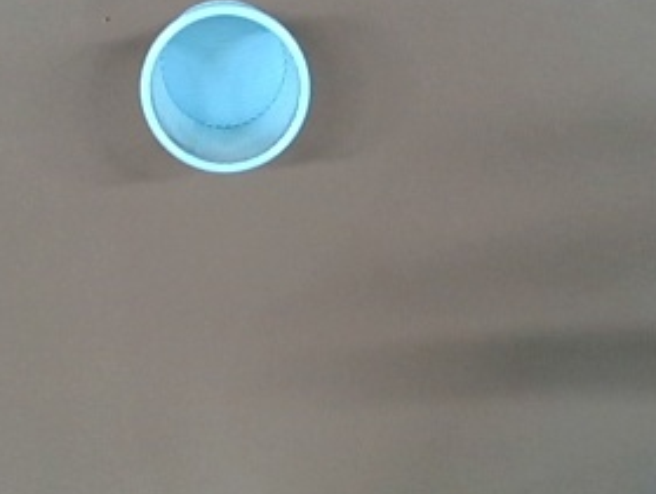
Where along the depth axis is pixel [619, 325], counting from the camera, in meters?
0.66 m
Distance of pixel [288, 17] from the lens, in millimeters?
563 mm
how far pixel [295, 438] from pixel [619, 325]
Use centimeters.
24 cm
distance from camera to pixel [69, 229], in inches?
23 in
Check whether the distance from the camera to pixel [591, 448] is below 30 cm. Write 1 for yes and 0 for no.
0
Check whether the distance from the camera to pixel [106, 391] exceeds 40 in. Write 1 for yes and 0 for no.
0
